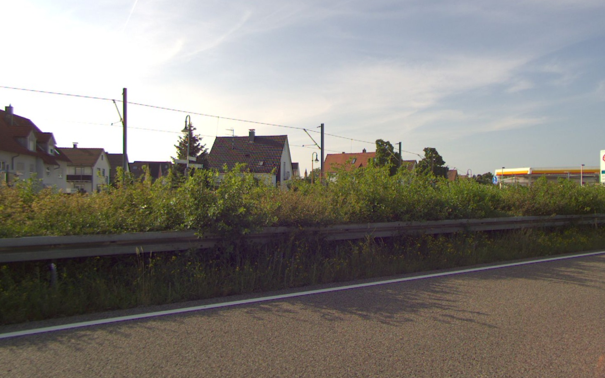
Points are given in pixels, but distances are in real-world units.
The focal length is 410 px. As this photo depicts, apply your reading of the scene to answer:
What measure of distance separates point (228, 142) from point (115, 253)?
4812cm

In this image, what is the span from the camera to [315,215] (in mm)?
7074

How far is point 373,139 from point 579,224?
49.3 meters

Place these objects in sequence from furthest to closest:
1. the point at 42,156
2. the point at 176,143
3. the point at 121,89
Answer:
the point at 42,156, the point at 176,143, the point at 121,89

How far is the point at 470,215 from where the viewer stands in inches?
371

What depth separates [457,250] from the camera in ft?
26.8

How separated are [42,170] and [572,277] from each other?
55380 mm

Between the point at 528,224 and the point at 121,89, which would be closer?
the point at 528,224

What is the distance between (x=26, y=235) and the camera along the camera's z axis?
478 centimetres

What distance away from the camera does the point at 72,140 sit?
7137cm

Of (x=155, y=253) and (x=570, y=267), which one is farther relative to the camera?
(x=570, y=267)

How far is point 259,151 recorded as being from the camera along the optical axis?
5032 cm

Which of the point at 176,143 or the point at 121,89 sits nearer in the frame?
the point at 121,89

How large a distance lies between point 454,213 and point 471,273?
7.64 feet

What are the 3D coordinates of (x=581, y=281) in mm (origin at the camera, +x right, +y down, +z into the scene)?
(4330, 1383, 6530)

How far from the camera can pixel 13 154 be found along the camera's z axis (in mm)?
43549

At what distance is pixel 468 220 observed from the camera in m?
9.52

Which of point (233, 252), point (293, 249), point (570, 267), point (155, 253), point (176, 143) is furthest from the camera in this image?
point (176, 143)

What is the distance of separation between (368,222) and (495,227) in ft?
15.1

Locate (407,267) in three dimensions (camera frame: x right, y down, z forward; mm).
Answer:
(1875, 1344, 7384)

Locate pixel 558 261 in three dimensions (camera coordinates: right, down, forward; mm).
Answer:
(5093, 1389, 8346)

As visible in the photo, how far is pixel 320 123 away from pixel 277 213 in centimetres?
2686

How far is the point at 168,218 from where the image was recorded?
6160mm
